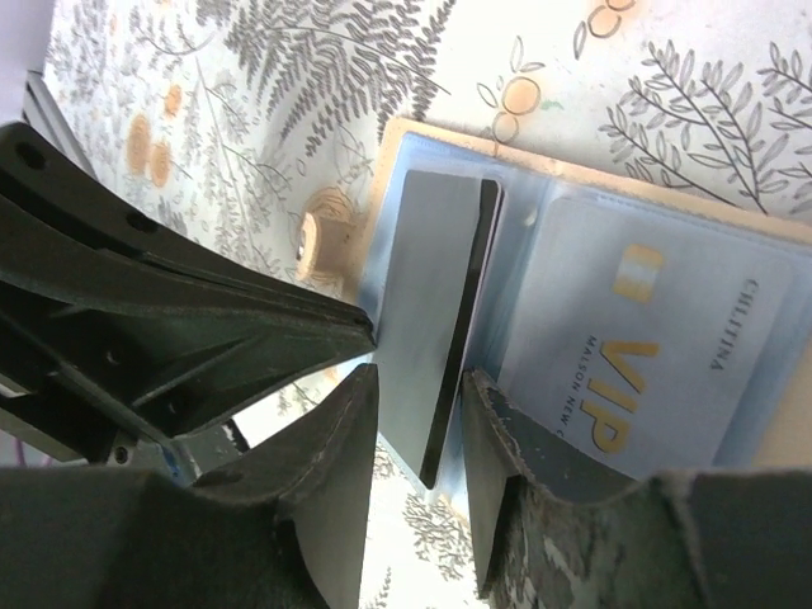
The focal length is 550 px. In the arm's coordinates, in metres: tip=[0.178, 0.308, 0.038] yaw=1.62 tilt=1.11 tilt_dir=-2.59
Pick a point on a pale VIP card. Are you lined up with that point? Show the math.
Pale VIP card: at (652, 291)
Where the gripper would land if it went straight down: (488, 371)
Error right in the image ~ 0.058 m
Error up in the image ~ 0.022 m
Image right, in the arm's axes = (cos(yaw), sin(yaw)) = (cos(1.62), sin(1.62)) = (-0.049, 0.999)
Image up, in the arm's axes = (-sin(yaw), cos(yaw)) = (-0.999, -0.049)
Move = error right * image right + error up * image up = 0.058 * (-0.049, 0.999) + 0.022 * (-0.999, -0.049) = (-0.025, 0.057) m
New position = tip + move = (0.178, 0.308) + (-0.025, 0.057) = (0.153, 0.365) m
Distance to move = sqrt((-0.025)**2 + 0.057**2) = 0.062 m
Lined up (within 0.02 m)? 0.062 >= 0.02, so no
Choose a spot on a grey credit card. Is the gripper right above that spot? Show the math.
Grey credit card: at (448, 212)
Where the gripper would land if it went straight down: (488, 371)
Error right in the image ~ -0.006 m
Error up in the image ~ 0.049 m
Image right, in the arm's axes = (cos(yaw), sin(yaw)) = (cos(1.62), sin(1.62)) = (-0.049, 0.999)
Image up, in the arm's axes = (-sin(yaw), cos(yaw)) = (-0.999, -0.049)
Move = error right * image right + error up * image up = -0.006 * (-0.049, 0.999) + 0.049 * (-0.999, -0.049) = (-0.049, -0.008) m
New position = tip + move = (0.178, 0.308) + (-0.049, -0.008) = (0.129, 0.300) m
Distance to move = sqrt((-0.049)**2 + (-0.008)**2) = 0.050 m
Lined up (within 0.02 m)? 0.050 >= 0.02, so no
